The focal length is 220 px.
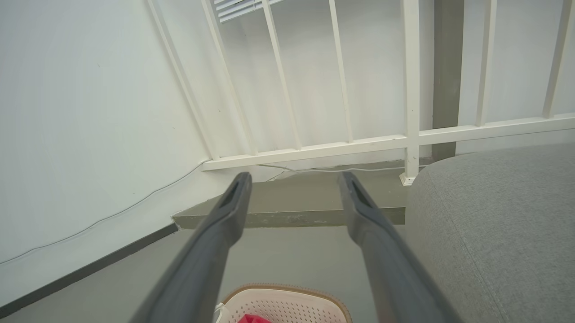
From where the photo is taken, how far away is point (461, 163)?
0.399 m

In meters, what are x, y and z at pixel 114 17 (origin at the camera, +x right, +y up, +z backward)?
(-0.598, 0.493, -0.726)

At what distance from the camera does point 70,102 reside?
0.720m

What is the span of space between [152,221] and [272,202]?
549mm

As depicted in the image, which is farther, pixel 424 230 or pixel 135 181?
pixel 135 181

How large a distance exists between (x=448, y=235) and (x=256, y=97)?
0.930 meters

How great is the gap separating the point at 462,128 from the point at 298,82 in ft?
2.119

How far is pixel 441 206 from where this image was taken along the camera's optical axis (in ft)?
1.140

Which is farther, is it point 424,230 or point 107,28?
point 107,28

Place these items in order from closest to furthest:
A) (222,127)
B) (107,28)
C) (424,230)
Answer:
(424,230)
(107,28)
(222,127)

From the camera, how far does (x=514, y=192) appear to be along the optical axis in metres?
0.293

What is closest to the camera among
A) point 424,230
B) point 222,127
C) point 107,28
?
point 424,230

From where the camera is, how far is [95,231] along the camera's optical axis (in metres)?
0.858

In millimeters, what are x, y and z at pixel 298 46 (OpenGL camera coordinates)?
(47, 482, -928)

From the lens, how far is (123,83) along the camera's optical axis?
30.89 inches

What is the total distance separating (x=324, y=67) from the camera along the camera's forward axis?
0.945m

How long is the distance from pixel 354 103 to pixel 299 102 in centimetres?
24.8

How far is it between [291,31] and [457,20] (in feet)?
1.941

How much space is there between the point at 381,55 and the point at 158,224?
119.5cm

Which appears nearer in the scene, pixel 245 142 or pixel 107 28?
pixel 107 28

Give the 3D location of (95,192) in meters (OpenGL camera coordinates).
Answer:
(-0.743, -0.123, -0.823)

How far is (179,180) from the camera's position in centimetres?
97.3

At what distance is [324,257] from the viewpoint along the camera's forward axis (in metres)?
0.685
